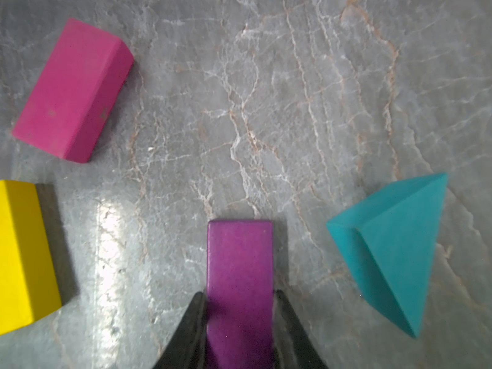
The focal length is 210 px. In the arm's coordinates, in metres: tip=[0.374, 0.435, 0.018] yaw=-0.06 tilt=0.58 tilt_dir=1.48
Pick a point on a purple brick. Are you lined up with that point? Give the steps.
Purple brick: pixel (239, 255)
Going straight down, the gripper lands at: (239, 301)
Error right in the picture ≈ 0.000 m
Error up in the picture ≈ 0.021 m
Picture right, in the arm's axes = (cos(yaw), sin(yaw)) = (cos(-0.06), sin(-0.06)) = (0.998, -0.060)
Picture up, in the arm's axes = (-sin(yaw), cos(yaw)) = (0.060, 0.998)
Move = error right × picture right + error up × picture up = 0.000 × (0.998, -0.060) + 0.021 × (0.060, 0.998) = (0.001, 0.021) m
Target = tip + move = (0.374, 0.435) + (0.001, 0.021) = (0.375, 0.456) m
Distance to move = √(0.001² + 0.021²) = 0.021 m
Lined up (within 0.02 m)? 0.021 ≥ 0.02, so no
